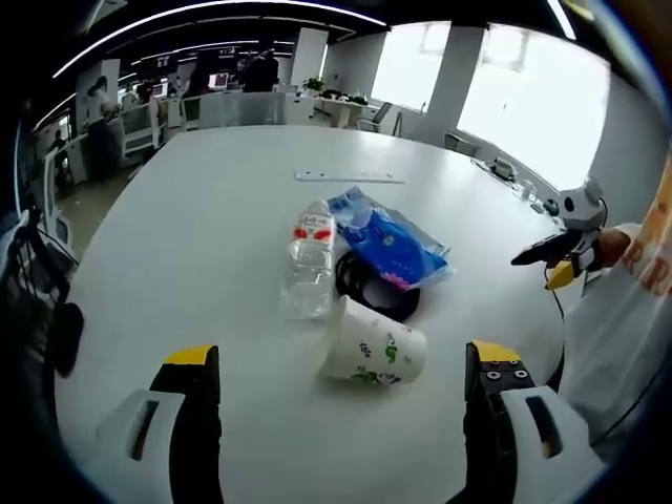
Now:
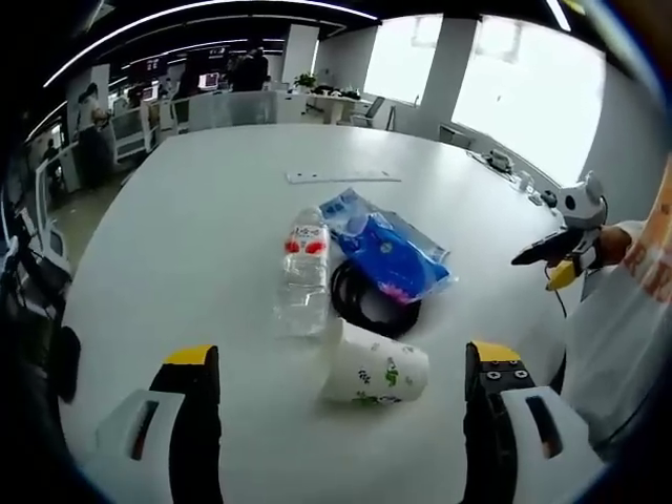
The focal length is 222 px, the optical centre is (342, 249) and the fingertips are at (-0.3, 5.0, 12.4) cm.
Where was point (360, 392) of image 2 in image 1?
[361, 367]
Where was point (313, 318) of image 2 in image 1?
[318, 301]
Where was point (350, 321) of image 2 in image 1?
[353, 298]
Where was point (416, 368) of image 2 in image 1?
[414, 347]
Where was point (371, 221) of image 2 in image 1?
[374, 215]
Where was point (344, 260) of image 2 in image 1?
[349, 251]
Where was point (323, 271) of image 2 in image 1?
[329, 256]
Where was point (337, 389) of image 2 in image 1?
[339, 363]
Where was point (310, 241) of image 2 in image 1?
[318, 229]
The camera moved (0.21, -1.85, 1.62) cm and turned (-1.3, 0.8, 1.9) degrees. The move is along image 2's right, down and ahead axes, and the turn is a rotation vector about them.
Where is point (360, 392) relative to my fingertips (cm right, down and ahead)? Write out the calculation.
In image 1: (361, 367)
Lens distortion: too large to triangulate
Depth ≈ 13.5 cm
Right of the camera ≈ 1.3 cm
Down from the camera ≈ 10.2 cm
From the fingertips = (right, down, depth) - fingertips = (1.3, 10.2, 13.5) - (-0.3, 5.0, 12.4) = (1.6, 5.2, 1.1) cm
Between the fingers? no
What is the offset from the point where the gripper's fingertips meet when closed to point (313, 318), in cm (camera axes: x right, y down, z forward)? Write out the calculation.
In image 1: (318, 301)
Lens distortion: too large to triangulate
Depth ≈ 21.3 cm
Right of the camera ≈ -2.9 cm
Down from the camera ≈ 6.9 cm
From the fingertips = (right, down, depth) - fingertips = (-2.9, 6.9, 21.3) - (-0.3, 5.0, 12.4) = (-2.6, 1.9, 8.9) cm
Between the fingers? no
